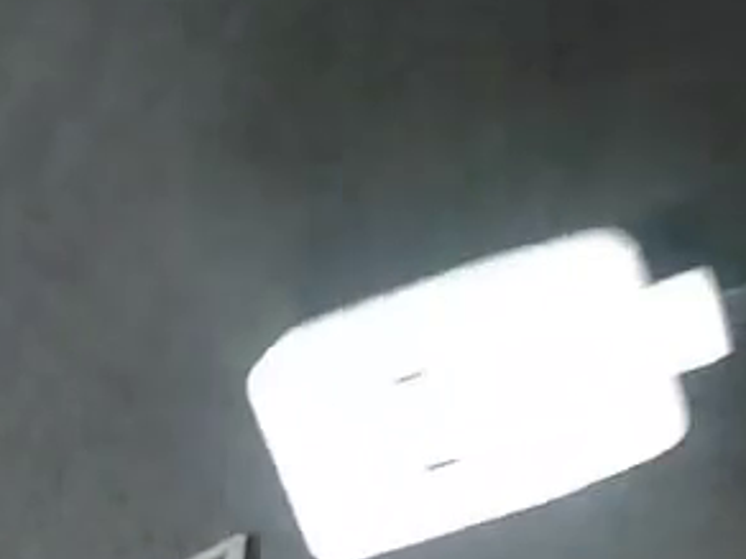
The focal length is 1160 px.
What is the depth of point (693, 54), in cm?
14.9
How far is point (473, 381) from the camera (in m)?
0.14
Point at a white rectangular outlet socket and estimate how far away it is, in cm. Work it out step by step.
Position in the image: (499, 384)
Edge pixels: (277, 463), (718, 309)
Size in the image = sqrt((718 - 277)^2 + (463 - 309)^2) = 467 px
Physical size: about 5.9 cm
Distance from the camera = focal length * physical size / size in the image = 1160 * 5.9 / 467 = 14.7 cm
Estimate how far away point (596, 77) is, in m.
0.15
